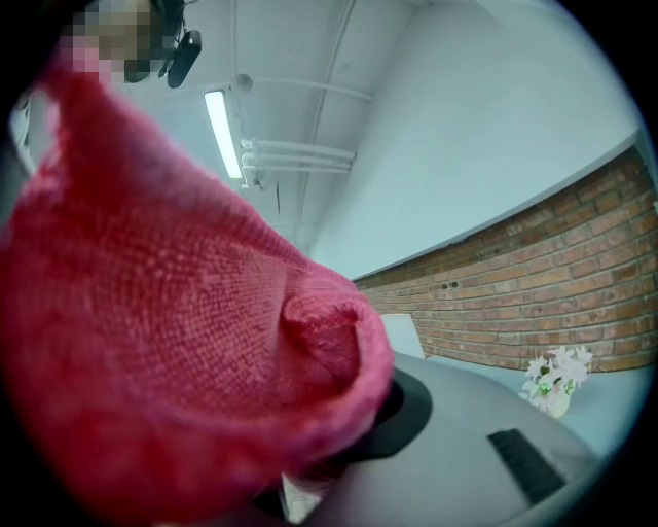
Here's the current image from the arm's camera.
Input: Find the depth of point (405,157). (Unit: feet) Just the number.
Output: 2.9
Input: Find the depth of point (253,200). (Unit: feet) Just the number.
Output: 7.6
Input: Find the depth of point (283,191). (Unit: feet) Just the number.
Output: 8.5
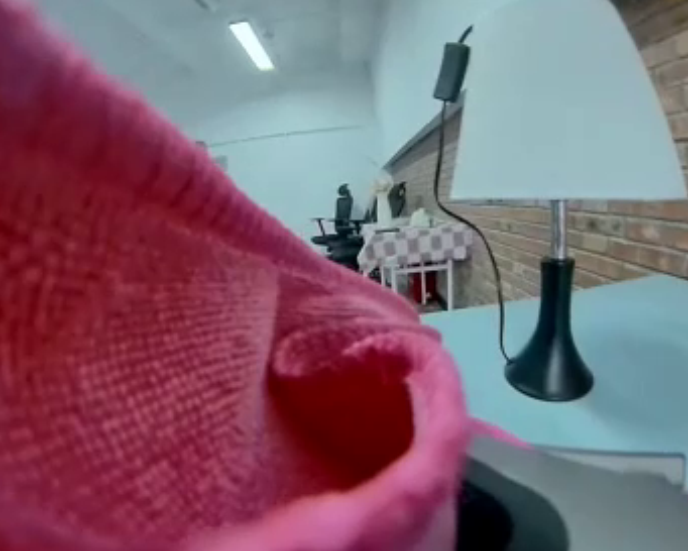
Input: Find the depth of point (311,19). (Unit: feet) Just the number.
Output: 8.9
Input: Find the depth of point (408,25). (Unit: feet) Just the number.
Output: 5.6
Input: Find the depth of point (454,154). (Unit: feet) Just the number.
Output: 5.7
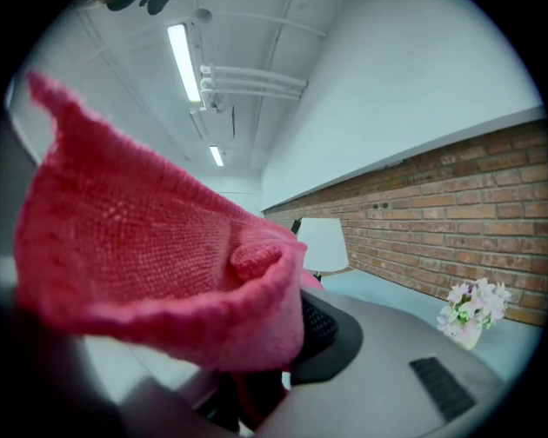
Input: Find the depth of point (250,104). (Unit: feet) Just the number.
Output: 6.1
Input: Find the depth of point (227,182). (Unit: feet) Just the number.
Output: 14.2
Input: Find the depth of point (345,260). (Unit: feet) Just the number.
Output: 1.4
